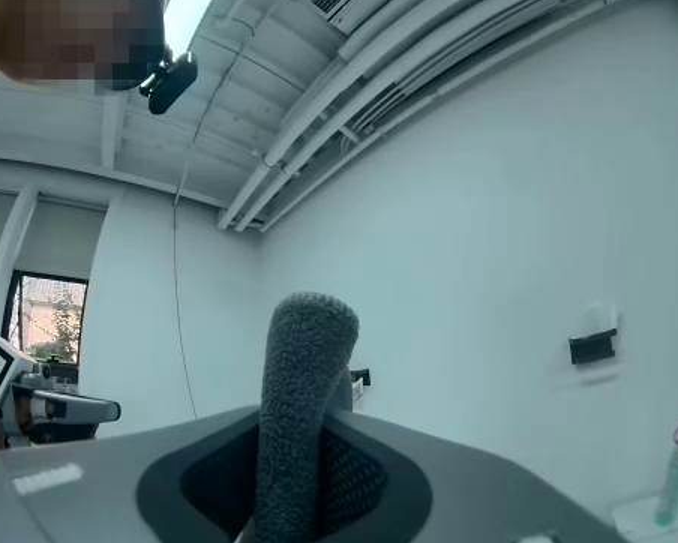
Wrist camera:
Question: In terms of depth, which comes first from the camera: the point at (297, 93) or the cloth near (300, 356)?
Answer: The cloth near (300, 356) is nearer the lens.

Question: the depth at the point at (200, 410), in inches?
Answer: Roughly 56.0in from the viewpoint.

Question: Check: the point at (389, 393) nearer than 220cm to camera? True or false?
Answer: true

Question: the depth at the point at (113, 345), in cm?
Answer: Maybe 112.1cm.

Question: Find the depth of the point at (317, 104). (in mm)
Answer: I'd say 1224mm.

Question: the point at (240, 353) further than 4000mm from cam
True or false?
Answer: false

